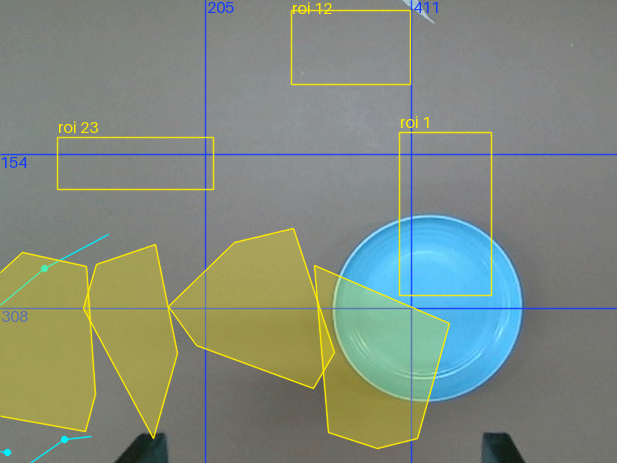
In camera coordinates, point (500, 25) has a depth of 54 cm.
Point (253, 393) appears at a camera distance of 59 cm.
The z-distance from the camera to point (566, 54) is 54 cm.
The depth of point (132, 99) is 58 cm.
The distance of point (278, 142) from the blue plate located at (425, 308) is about 24 cm.
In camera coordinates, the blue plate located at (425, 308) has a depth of 56 cm.
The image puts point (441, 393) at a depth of 55 cm.
